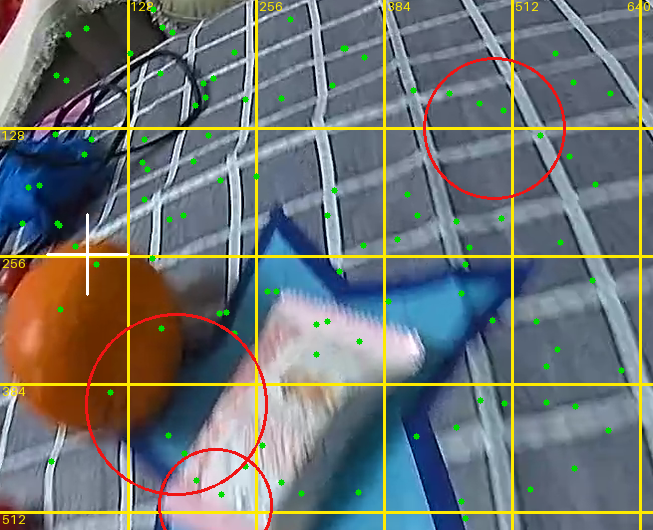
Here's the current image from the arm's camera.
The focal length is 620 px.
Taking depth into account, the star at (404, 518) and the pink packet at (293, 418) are 4.0 centimetres apart.
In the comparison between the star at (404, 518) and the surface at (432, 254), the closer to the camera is the star at (404, 518).
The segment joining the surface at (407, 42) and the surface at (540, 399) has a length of 20.8 centimetres.
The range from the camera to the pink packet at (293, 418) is 16.3 centimetres.
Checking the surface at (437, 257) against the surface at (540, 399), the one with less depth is the surface at (540, 399).
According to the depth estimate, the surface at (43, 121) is 41.6 centimetres from the camera.
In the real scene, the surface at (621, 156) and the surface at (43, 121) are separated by 38.2 centimetres, point to point.
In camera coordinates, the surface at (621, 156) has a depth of 19.8 centimetres.
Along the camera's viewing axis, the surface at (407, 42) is 29.8 centimetres out.
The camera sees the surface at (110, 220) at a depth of 30.9 centimetres.
